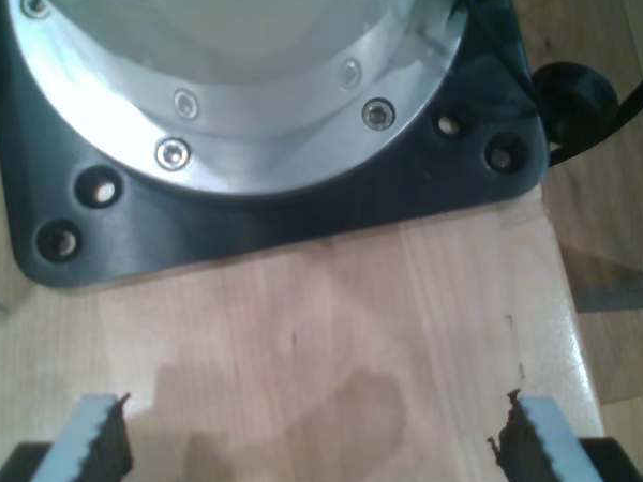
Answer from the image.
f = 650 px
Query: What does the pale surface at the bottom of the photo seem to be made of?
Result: It seems to be made of light-coloured wood.
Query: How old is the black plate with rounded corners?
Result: The photo can't show how old the plate is, so I can't tell.
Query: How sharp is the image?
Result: Somewhat soft and grainy
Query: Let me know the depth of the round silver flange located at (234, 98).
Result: 6.2 inches
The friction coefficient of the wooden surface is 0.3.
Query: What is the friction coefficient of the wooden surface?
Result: 0.3
